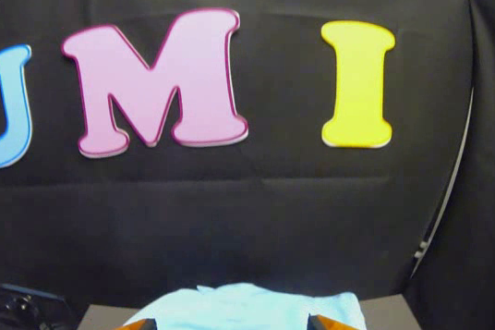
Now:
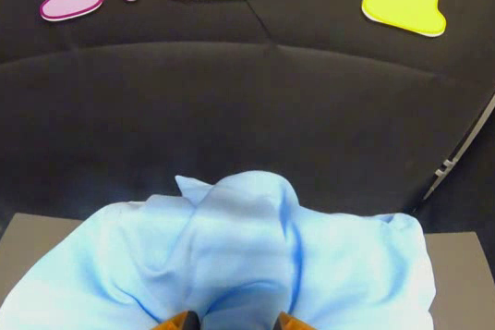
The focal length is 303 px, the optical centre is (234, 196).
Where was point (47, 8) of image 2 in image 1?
[84, 144]
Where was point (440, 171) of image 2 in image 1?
[419, 253]
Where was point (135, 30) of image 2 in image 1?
[154, 169]
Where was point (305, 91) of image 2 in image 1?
[286, 210]
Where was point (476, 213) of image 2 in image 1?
[455, 280]
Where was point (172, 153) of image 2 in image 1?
[188, 270]
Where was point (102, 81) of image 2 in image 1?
[130, 209]
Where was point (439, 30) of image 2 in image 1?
[386, 139]
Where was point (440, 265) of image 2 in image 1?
[372, 317]
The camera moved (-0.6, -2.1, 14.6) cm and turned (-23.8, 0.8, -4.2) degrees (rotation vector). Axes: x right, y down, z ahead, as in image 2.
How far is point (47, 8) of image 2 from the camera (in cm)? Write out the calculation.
Same point in image 1: (84, 144)
Lens distortion: too large to triangulate
Depth ≈ 32.4 cm
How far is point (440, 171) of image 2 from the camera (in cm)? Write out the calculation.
Same point in image 1: (419, 253)
Lens distortion: too large to triangulate
Depth ≈ 66.3 cm
